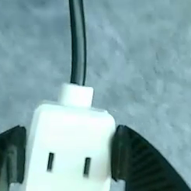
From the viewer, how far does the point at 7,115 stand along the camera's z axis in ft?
0.632

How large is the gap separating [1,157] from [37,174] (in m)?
0.017

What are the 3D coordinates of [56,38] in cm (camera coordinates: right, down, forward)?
(-2.0, -2.9, 17.4)

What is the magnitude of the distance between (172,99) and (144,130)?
24 mm

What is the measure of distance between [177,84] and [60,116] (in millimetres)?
93

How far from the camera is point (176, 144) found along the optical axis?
0.694 ft

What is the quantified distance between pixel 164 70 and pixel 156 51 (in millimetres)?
12

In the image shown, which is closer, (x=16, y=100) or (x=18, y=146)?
(x=18, y=146)

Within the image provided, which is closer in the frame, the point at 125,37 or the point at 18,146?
the point at 18,146

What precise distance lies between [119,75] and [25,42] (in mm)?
53

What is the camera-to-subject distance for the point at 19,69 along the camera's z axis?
18.0cm

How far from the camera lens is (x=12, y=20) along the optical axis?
6.60 inches

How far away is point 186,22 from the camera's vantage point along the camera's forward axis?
0.579 feet

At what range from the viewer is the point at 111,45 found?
17.8cm

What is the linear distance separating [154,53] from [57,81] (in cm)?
5.2

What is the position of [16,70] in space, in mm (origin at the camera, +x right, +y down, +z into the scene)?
(-42, -13, 180)

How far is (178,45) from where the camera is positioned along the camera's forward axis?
7.16 inches

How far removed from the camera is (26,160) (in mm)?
121

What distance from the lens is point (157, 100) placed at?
19.6 centimetres

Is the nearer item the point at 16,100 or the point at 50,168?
the point at 50,168

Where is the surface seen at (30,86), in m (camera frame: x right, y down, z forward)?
(-0.035, -0.005, 0.185)
